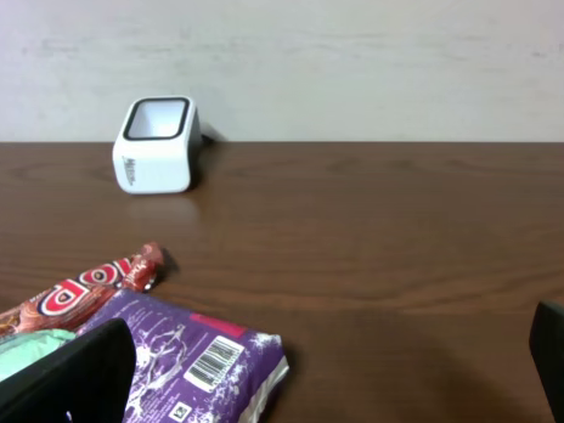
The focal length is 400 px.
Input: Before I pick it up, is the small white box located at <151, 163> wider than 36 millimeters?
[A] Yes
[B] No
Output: [A] Yes
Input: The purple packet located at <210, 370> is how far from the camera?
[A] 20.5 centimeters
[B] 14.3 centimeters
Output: [A] 20.5 centimeters
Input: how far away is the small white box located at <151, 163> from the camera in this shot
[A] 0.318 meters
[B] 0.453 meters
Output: [B] 0.453 meters
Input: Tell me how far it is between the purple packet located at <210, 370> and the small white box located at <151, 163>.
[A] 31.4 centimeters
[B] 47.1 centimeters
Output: [A] 31.4 centimeters
